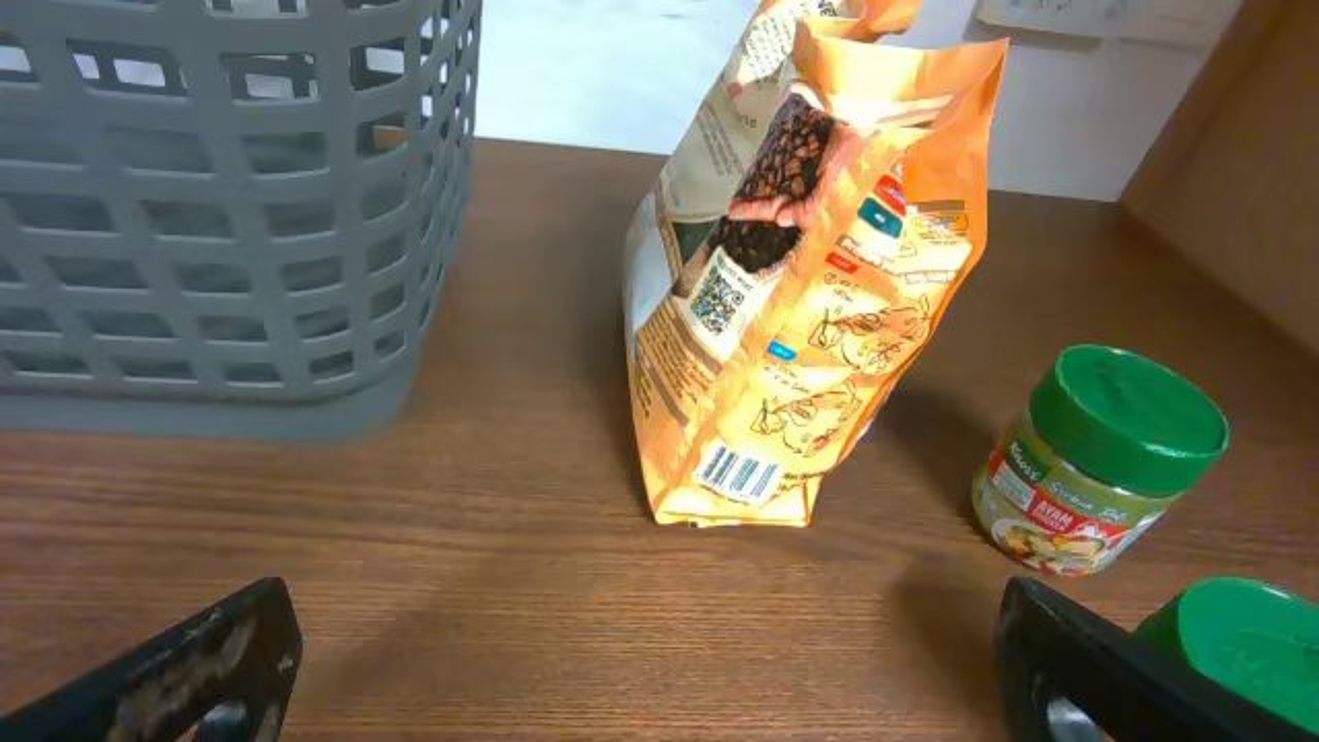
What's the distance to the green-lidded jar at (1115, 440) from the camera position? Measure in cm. Approximately 24.9 centimetres.
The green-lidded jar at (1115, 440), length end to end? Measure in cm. Approximately 10.3 centimetres.
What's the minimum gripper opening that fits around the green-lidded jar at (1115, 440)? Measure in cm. Approximately 6.6 centimetres.
